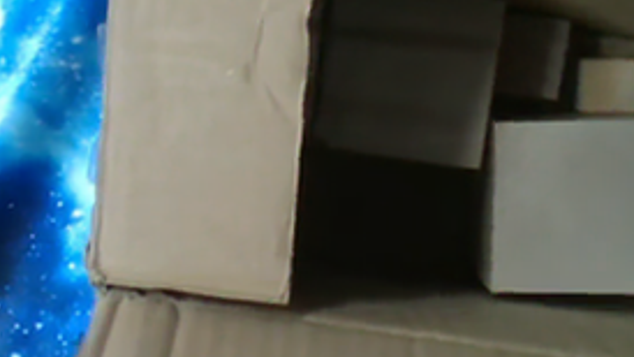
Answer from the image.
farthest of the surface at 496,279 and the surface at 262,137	the surface at 496,279
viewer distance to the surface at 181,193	282 mm
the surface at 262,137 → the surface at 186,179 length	24 mm
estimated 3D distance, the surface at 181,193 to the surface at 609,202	156 mm
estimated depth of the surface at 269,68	281 mm
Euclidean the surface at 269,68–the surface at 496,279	128 mm
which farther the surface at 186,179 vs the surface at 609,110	the surface at 609,110
